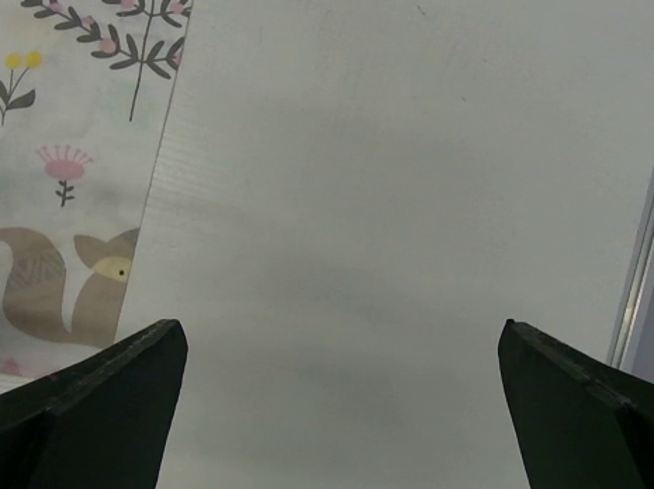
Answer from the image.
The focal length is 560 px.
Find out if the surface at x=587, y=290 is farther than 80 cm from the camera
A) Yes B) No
B
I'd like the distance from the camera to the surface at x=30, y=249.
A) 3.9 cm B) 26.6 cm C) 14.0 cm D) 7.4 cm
B
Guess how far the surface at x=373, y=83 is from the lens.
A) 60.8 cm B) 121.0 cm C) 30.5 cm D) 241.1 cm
C
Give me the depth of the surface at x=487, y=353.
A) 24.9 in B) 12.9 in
B
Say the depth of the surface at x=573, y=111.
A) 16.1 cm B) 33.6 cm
B
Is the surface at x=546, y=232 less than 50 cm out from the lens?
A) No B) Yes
B
